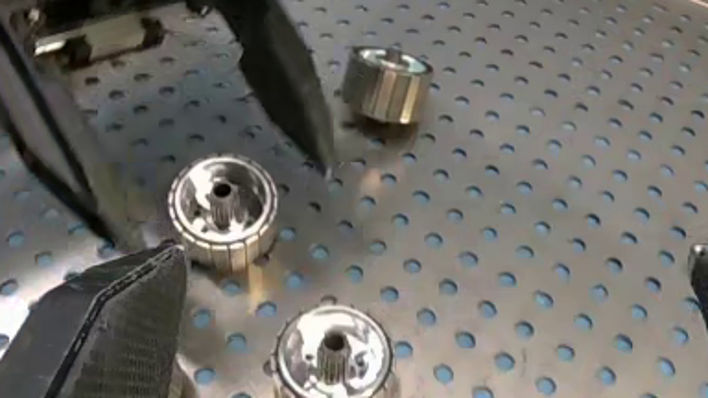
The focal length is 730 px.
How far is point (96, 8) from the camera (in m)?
0.220
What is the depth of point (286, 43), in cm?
23.6
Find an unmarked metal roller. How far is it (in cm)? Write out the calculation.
Pixel: (386, 85)
Endpoints: (345, 76), (426, 93)
Size in the image = sqrt((426 - 345)^2 + (93 - 76)^2) = 83 px
Actual size: about 3.5 cm
Depth = focal length * actual size / size in the image = 730 * 3.5 / 83 = 30.8 cm
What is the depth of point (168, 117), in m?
0.303
